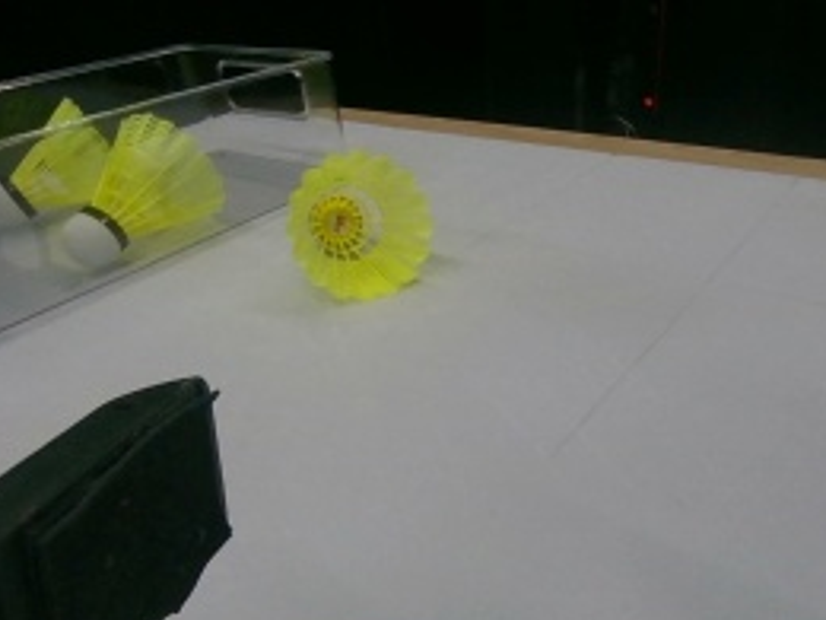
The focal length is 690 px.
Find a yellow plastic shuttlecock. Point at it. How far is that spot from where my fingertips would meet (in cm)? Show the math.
Where the fingertips would meet: pixel (555, 421), depth ≈ 11.2 cm
Yellow plastic shuttlecock: pixel (360, 211), depth ≈ 31.4 cm
Forward = object depth − fingertip depth = 31.4 − 11.2 = 20.2 cm
Right of the fingertips ≈ -7.2 cm
Down from the fingertips ≈ -8.4 cm
Distance = √(forward² + right² + down²) = √(20.2² + (-7.2)² + (-8.4)²) = 23.0 cm
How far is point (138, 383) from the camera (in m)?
0.267
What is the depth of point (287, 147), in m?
0.399
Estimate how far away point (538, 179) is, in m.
0.432
